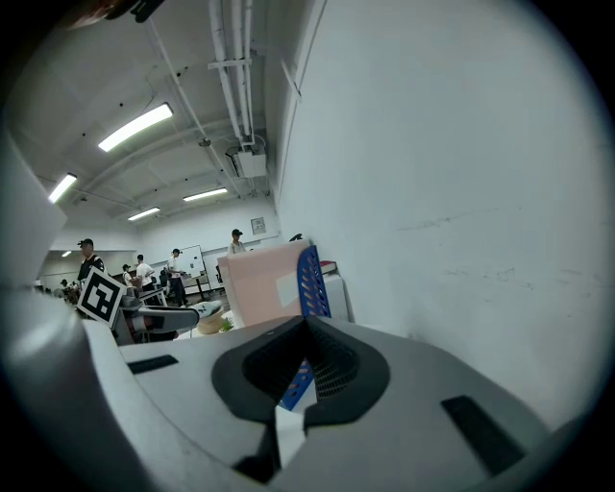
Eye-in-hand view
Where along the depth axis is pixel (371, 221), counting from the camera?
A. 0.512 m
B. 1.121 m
A. 0.512 m
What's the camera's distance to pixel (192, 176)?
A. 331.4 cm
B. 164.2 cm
A. 331.4 cm
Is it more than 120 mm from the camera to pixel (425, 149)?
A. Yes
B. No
A. Yes
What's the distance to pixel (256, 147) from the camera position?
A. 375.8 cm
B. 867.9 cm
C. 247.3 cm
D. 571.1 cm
C. 247.3 cm
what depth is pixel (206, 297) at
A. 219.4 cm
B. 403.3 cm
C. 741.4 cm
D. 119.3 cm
B. 403.3 cm
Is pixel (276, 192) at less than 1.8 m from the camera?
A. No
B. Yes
A. No
